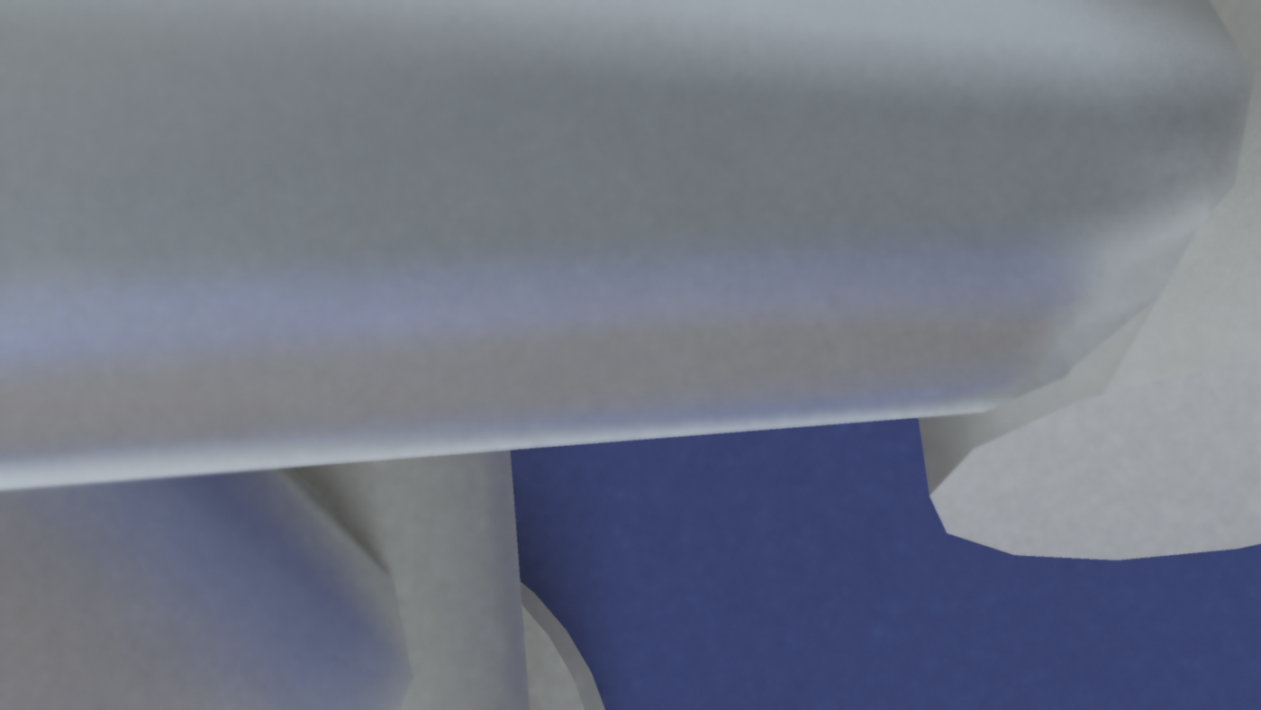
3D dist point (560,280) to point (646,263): 1.2 centimeters.
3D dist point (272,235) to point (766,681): 30.3 centimeters.
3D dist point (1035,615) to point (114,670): 27.1 centimeters.
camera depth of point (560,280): 24.3 centimeters.
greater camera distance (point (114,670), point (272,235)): Point (114,670).
